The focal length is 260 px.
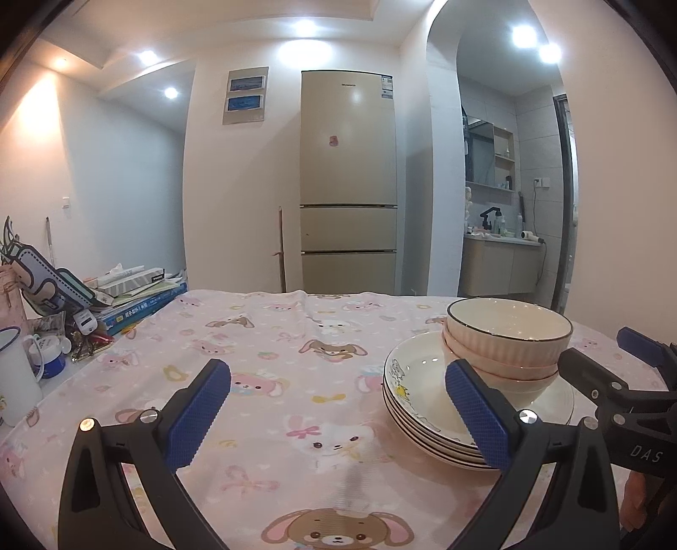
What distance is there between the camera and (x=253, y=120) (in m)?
1.539

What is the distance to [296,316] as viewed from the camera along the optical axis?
479 millimetres

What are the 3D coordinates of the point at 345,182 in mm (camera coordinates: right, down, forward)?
(36, -533, 1278)

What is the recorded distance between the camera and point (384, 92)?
1153 mm

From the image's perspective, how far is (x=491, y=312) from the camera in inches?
8.66

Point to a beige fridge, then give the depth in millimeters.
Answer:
[348, 182], 1278 millimeters

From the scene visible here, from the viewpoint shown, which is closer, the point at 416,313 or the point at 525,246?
the point at 416,313

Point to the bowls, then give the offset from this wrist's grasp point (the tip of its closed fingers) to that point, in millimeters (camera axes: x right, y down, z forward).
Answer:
(508, 339), offset (110, 0, 9)

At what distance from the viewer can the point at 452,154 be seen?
134.9 centimetres

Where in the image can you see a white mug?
(13,377)

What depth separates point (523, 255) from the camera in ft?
5.199

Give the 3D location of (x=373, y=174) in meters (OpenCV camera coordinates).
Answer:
(0.186, -0.585, 1.281)

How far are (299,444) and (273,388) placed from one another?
9.2cm

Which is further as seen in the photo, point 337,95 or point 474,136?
point 474,136

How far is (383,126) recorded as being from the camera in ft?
3.974

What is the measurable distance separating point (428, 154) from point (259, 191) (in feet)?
3.788

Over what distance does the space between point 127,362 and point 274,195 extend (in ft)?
5.273

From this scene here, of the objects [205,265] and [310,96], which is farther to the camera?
[205,265]

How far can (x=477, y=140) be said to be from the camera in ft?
5.600

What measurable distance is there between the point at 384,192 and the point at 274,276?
971 millimetres
